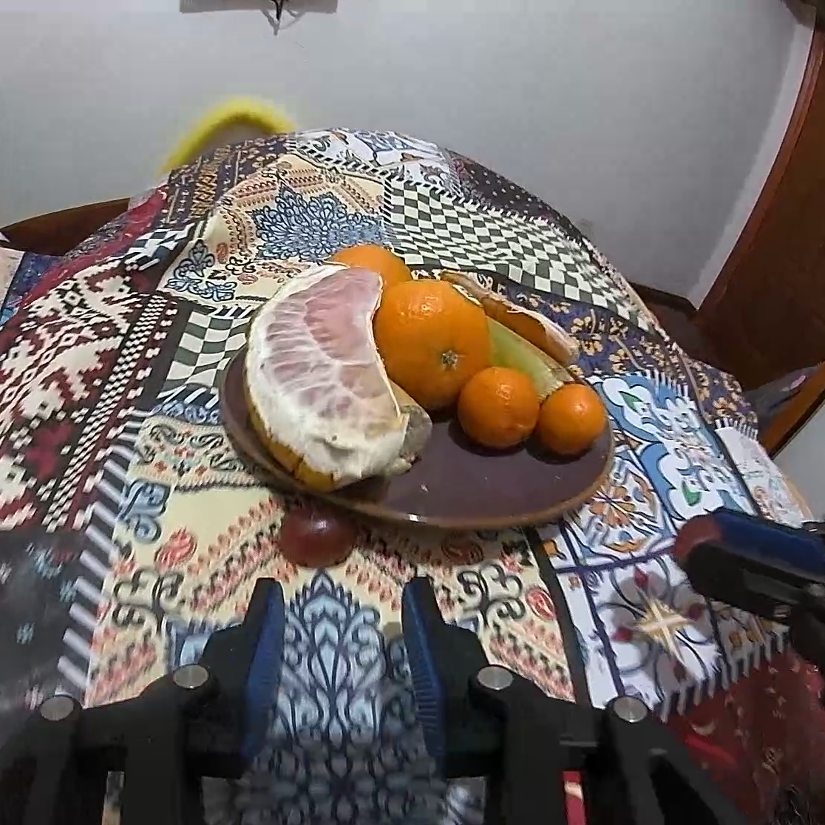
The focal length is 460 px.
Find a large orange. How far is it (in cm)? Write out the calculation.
Location: (428, 332)
Opposite edges: (383, 295), (471, 376)
Size in the image = √((471 − 383)² + (376 − 295)²) = 120 px
Actual size ≈ 5.3 cm
Depth = focal length × actual size ÷ size in the image = 460 × 5.3 ÷ 120 = 20.3 cm
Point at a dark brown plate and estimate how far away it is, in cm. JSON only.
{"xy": [461, 485], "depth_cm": 18.1}
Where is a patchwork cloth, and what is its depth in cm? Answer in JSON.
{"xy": [42, 508], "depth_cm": 14.5}
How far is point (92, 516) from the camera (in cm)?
15.0
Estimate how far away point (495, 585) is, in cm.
16.3
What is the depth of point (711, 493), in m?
0.201
